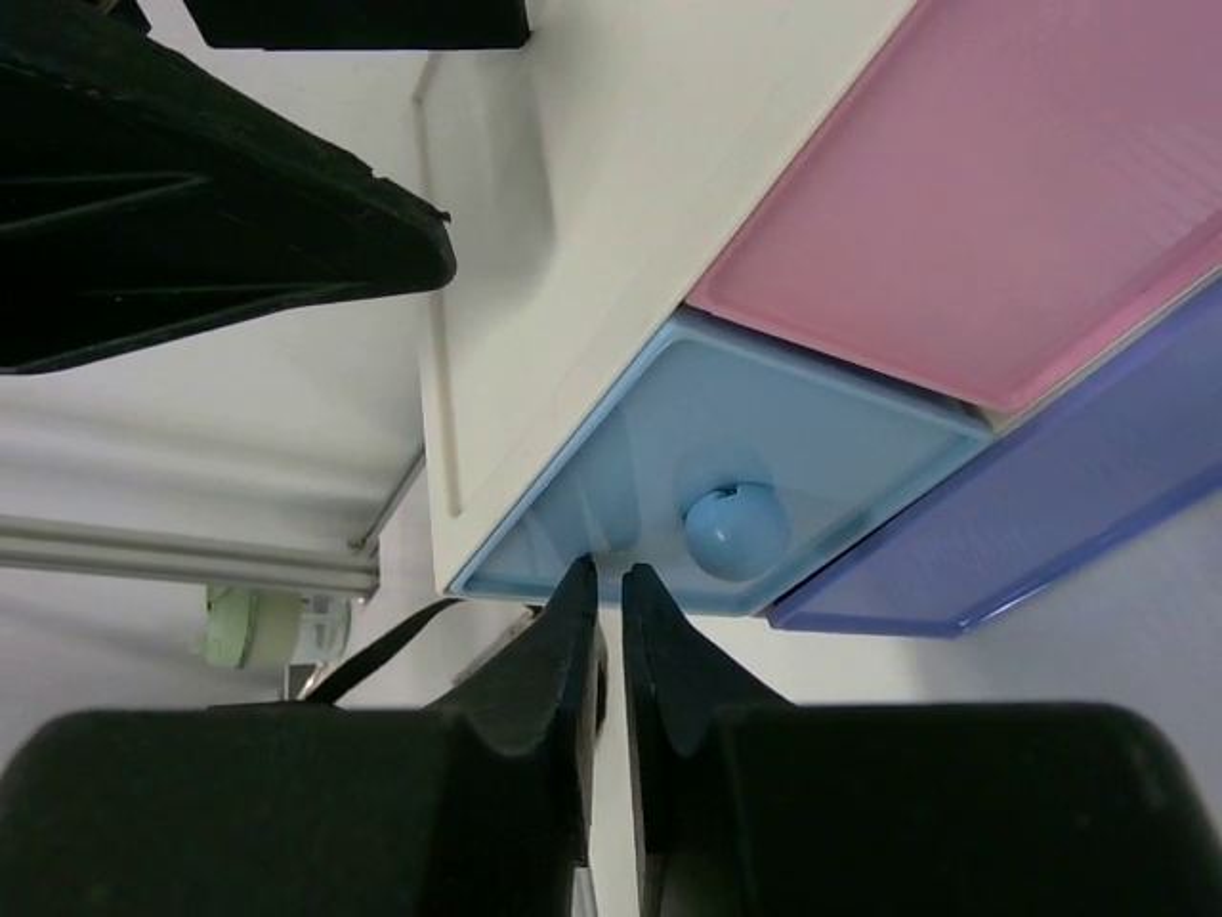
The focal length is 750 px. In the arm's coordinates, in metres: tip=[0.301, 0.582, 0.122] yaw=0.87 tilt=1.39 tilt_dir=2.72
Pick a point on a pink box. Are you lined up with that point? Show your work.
Pink box: at (1003, 201)
Spot straight below the gripper: (621, 578)
Error right in the picture ≈ 0.088 m
Error up in the picture ≈ 0.031 m
Picture right, in the arm's axes = (cos(yaw), sin(yaw)) = (cos(0.87), sin(0.87)) = (0.645, 0.764)
Picture up, in the arm's axes = (-sin(yaw), cos(yaw)) = (-0.764, 0.645)
Move = error right * picture right + error up * picture up = 0.088 * (0.645, 0.764) + 0.031 * (-0.764, 0.645) = (0.033, 0.087) m
Target = tip + move = (0.301, 0.582) + (0.033, 0.087) = (0.334, 0.669) m
Length of the move = sqrt(0.033^2 + 0.087^2) = 0.093 m
Lined up (within 0.02 m)? 0.093 >= 0.02, so no
